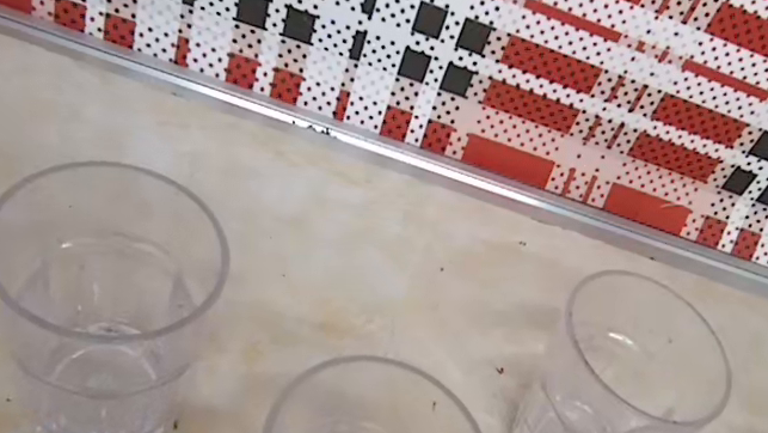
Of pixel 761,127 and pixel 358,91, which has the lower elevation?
It's pixel 358,91.
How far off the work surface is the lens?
The camera is at 0.326 meters.
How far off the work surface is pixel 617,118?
Its height is 0.046 meters.
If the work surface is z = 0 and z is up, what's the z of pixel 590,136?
It's 0.026 meters up.
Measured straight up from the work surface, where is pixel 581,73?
It's 0.067 meters up.
